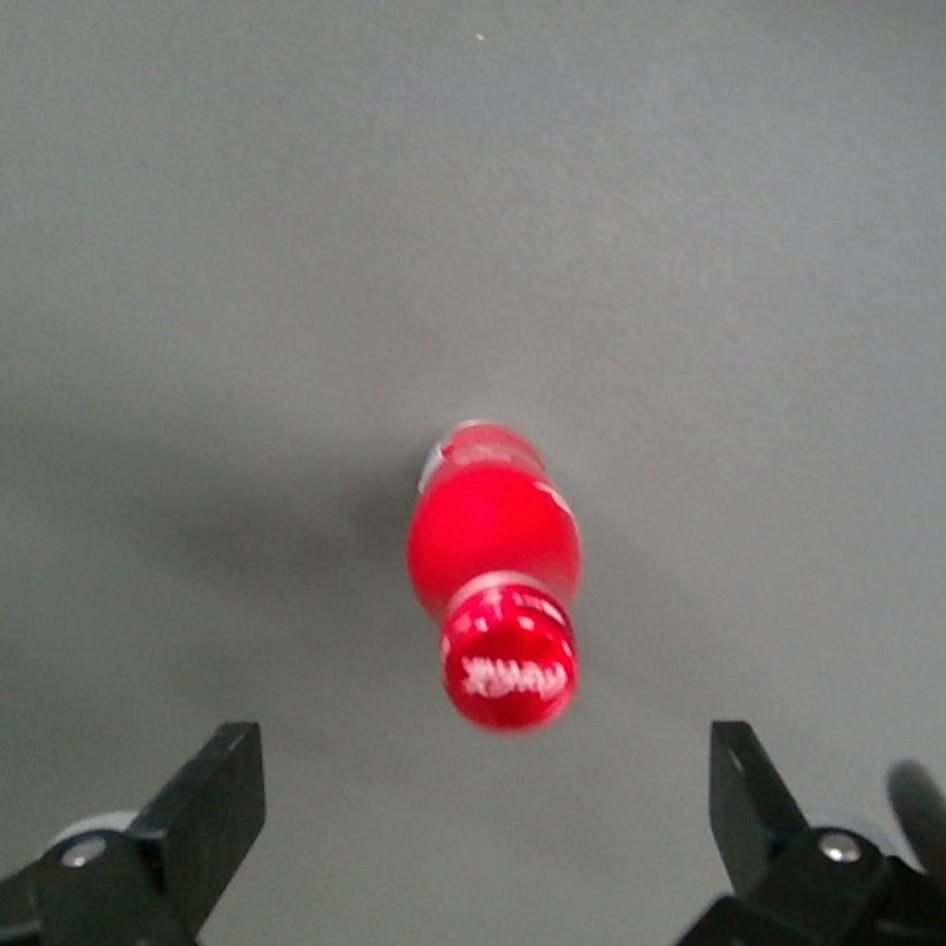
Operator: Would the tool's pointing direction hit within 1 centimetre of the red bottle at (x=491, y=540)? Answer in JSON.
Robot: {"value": false}
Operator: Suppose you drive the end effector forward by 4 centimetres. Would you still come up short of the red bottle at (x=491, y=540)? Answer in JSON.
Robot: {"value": true}
